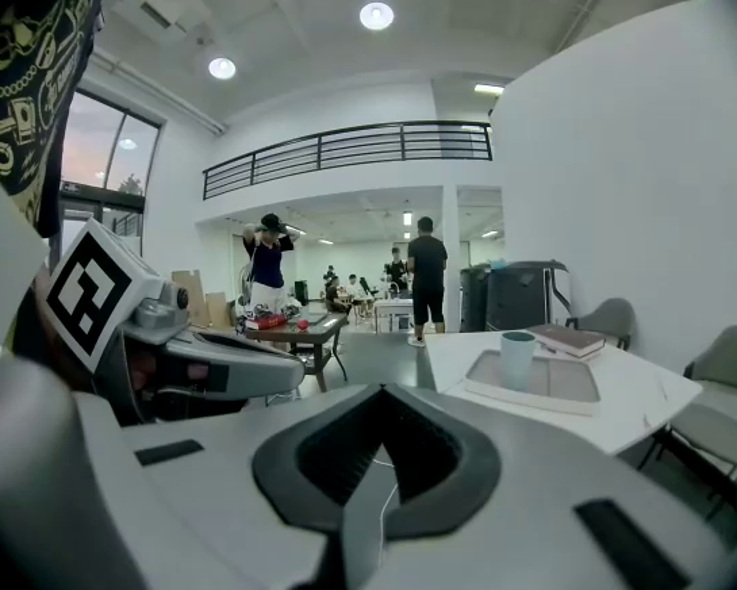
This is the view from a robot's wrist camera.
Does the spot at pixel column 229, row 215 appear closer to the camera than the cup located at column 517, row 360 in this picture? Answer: No.
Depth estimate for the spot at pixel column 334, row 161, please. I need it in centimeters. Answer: The camera is separated from the spot at pixel column 334, row 161 by 320 centimeters.
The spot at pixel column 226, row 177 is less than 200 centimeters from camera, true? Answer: No.
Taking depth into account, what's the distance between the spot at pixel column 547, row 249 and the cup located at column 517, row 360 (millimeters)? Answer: The Euclidean distance from the spot at pixel column 547, row 249 to the cup located at column 517, row 360 measures 2128 millimeters.
